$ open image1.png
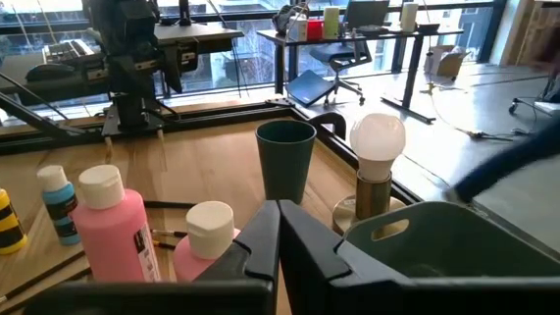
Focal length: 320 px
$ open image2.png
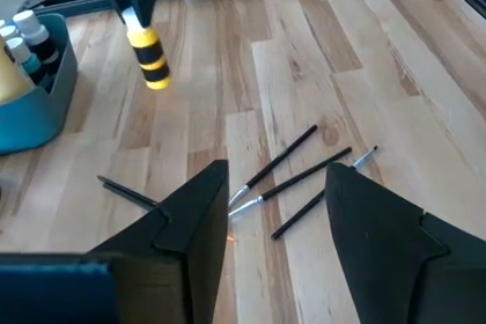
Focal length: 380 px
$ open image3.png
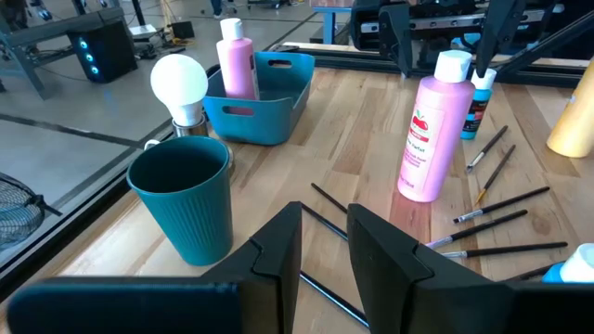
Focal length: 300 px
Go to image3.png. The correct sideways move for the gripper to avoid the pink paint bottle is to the left.
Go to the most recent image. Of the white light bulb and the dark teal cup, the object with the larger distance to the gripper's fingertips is the white light bulb.
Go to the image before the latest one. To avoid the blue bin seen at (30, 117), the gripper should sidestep right.
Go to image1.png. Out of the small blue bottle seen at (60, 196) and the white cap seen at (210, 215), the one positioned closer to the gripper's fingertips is the white cap.
